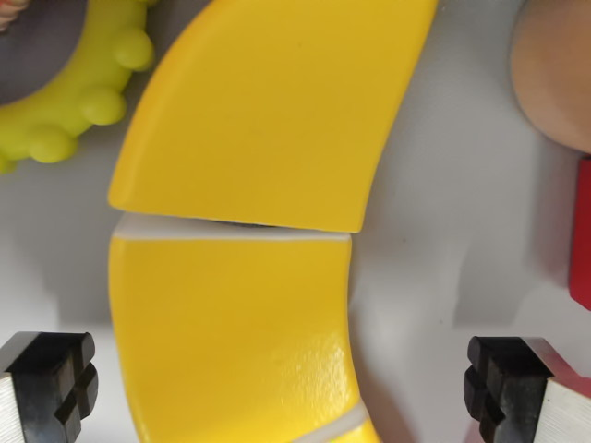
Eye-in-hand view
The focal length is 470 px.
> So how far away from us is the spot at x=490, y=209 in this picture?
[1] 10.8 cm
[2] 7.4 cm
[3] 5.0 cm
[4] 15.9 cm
1
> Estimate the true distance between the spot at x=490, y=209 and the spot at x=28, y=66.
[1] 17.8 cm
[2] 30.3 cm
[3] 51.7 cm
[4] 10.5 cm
4
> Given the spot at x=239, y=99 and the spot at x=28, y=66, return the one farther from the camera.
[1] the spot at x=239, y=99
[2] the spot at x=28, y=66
2
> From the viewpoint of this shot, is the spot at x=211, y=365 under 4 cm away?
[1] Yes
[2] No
2
